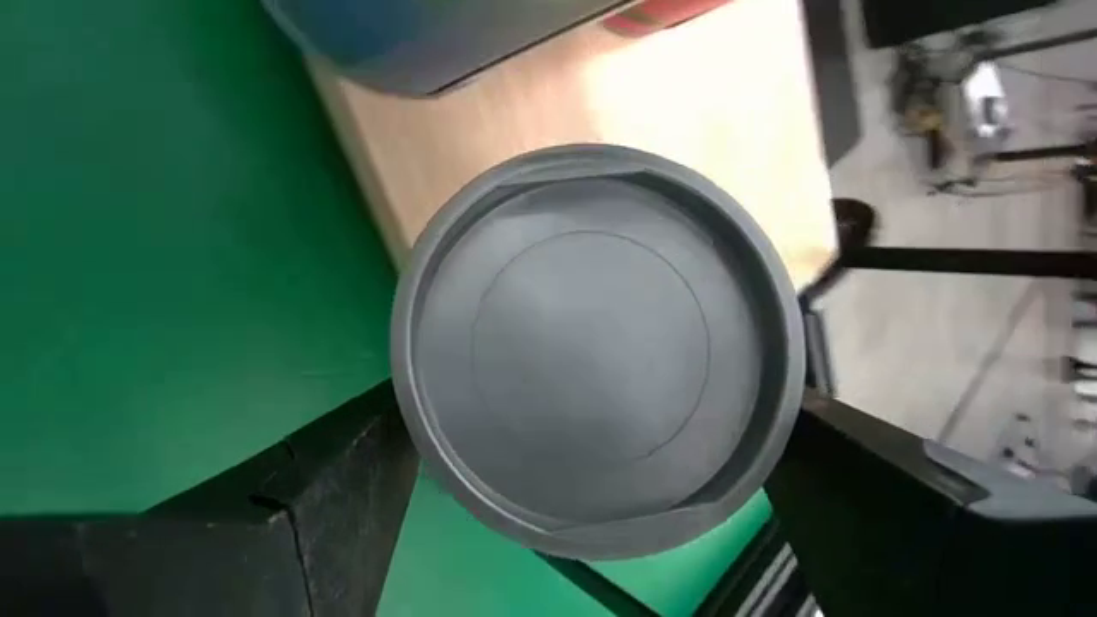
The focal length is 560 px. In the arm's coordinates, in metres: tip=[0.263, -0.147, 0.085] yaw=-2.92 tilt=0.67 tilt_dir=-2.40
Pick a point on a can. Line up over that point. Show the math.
Can: at (599, 350)
Spot straight below the gripper: (602, 404)
Offset right in the picture ≈ -0.011 m
Offset up in the picture ≈ 0.013 m
Picture right, in the arm's axes = (cos(yaw), sin(yaw)) = (cos(-2.92), sin(-2.92)) = (-0.976, -0.220)
Picture up, in the arm's axes = (-sin(yaw), cos(yaw)) = (0.220, -0.976)
Move = offset right × picture right + offset up × picture up = -0.011 × (-0.976, -0.220) + 0.013 × (0.220, -0.976) = (0.014, -0.010) m
Goal = tip + move = (0.263, -0.147) + (0.014, -0.010) = (0.277, -0.157) m
Length of the move = √(0.014² + (-0.010)²) = 0.017 m
Lined up already (within 0.02 m)? 0.017 < 0.02, so yes
